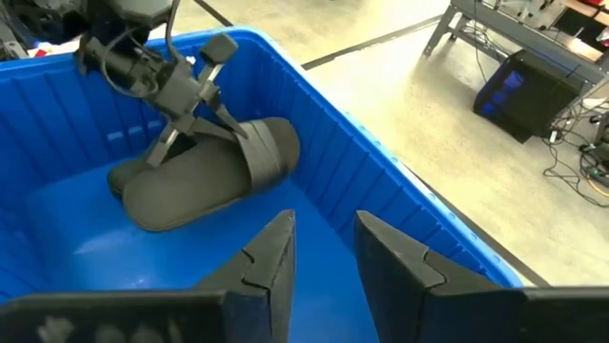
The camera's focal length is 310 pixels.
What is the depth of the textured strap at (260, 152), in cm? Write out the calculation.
Actual size ≈ 9.6 cm
Opposite edges: (252, 121), (270, 185)
Apparent size = √((270 − 252)² + (185 − 121)²) = 66 px
Depth = focal length × actual size / apparent size = 310 × 9.6 / 66 = 45.1 cm
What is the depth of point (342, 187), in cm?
48.6
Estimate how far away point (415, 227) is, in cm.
40.2
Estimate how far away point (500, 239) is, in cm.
174.6
